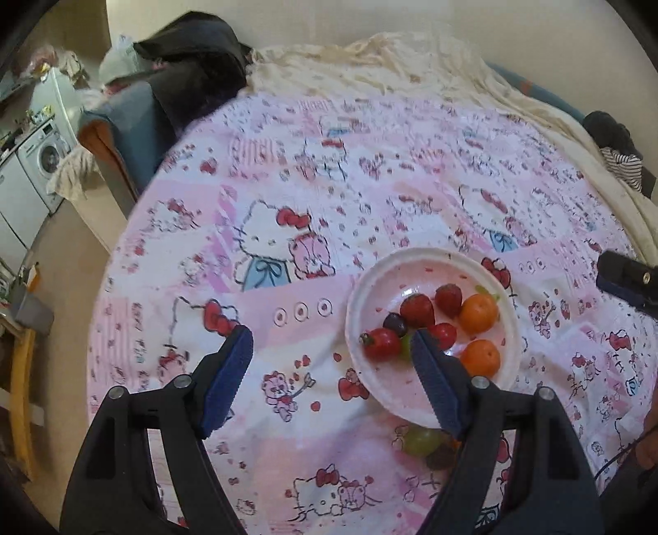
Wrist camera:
Find the distance between the spot at pixel <430, 246> and the camera.
=> Somewhere near 28.1 cm.
How far from the camera would you say the spot at pixel <147, 247> is?
=> Maybe 24.1 cm.
Please tell me the depth of the spot at pixel <281, 350> as seen from the camera.
=> I'd estimate 22.7 cm.
Is it the case that the spot at pixel <427, 217> is closer to the camera than the spot at pixel <320, 318>?
=> nope
What depth would a depth sensor at the camera report for the spot at pixel <426, 281>?
=> Approximately 28.1 cm.
Given 10 cm, is the spot at pixel <258, 427> nearer the camera than that?
=> nope
Between the spot at pixel <281, 350> and the spot at pixel <427, 217>, what's the distance?
=> The distance is about 25.4 cm.
